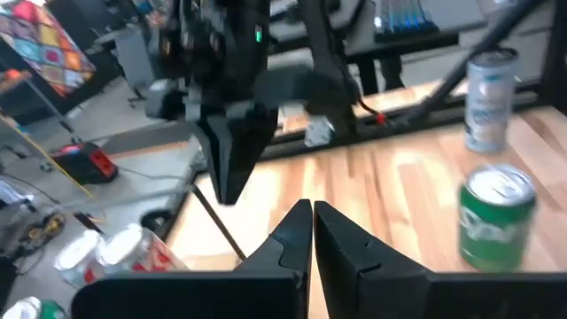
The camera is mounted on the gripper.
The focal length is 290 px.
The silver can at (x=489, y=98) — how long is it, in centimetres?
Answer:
That's around 15.9 cm.
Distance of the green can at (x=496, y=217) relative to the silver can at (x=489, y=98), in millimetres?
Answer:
Best guess: 217 mm.
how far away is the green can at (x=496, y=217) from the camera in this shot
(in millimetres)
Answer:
271 mm or so.
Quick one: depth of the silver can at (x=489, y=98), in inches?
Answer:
That's 16.0 in.
